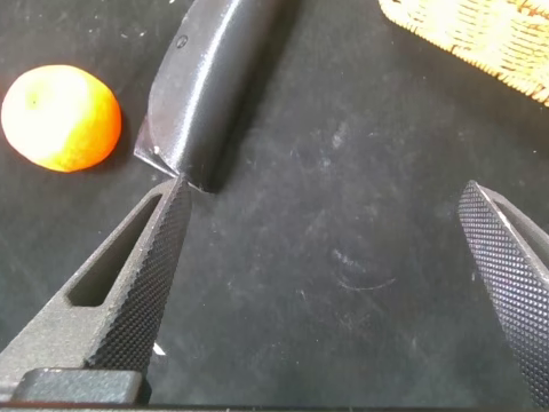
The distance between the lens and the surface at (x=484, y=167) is 0.21 m.
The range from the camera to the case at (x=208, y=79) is 0.25 m.
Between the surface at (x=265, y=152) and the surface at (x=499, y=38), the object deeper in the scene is the surface at (x=265, y=152).
